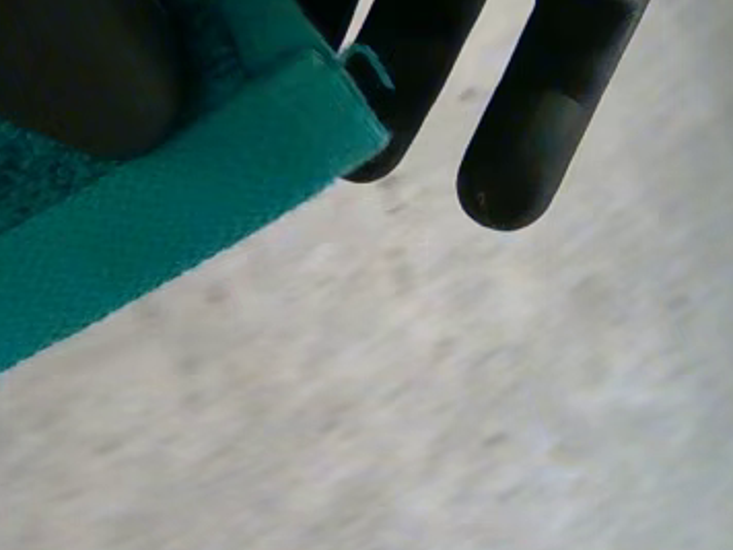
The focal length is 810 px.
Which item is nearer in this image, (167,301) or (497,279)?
(167,301)

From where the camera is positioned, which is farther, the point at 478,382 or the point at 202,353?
the point at 478,382

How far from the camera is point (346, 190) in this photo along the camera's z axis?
2.198ft

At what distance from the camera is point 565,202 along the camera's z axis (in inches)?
32.71

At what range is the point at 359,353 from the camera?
2.197 feet

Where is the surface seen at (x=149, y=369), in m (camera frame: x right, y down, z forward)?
(-0.151, 0.066, 0.559)

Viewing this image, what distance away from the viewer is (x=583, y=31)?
4.79 inches

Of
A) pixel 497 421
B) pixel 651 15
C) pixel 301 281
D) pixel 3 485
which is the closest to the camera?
pixel 3 485

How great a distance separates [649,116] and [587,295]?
8.98 inches

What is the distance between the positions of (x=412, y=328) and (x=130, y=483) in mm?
271

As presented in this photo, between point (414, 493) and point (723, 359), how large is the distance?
46.0cm

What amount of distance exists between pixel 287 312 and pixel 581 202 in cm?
36.5

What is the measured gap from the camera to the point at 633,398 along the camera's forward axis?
875mm

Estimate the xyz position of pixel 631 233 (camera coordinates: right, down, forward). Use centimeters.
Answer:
(27.3, -4.5, 89.1)

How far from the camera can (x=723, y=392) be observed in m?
0.97

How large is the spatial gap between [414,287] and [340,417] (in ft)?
0.42

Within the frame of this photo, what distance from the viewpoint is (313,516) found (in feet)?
2.09

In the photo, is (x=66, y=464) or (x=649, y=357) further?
(x=649, y=357)

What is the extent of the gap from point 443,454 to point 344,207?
0.23 metres

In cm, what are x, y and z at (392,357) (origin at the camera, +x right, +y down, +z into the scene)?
(1.9, 6.7, 69.1)

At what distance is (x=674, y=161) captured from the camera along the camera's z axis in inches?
37.13

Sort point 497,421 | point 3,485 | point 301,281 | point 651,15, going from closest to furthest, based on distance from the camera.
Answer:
point 3,485 < point 301,281 < point 497,421 < point 651,15

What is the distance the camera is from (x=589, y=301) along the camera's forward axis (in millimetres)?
845
